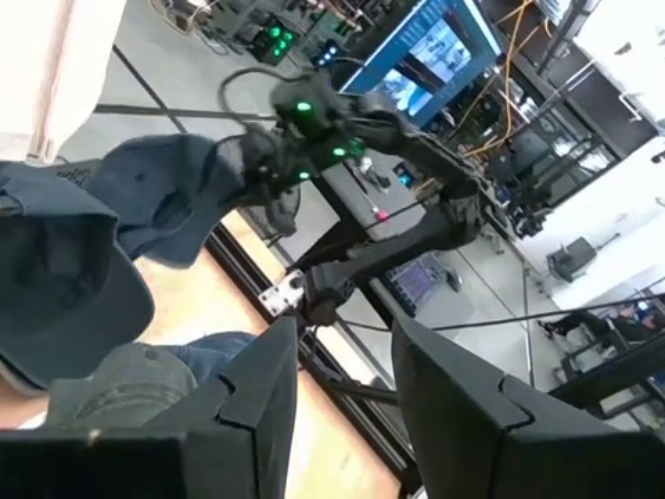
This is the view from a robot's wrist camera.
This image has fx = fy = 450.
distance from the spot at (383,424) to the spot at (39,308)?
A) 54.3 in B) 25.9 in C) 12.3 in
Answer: B)
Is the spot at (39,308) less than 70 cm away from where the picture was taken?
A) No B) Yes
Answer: B)
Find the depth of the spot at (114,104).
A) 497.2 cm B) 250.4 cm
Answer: B)
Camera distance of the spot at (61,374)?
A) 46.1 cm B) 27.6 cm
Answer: A)
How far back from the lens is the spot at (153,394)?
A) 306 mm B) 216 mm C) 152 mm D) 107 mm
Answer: A)
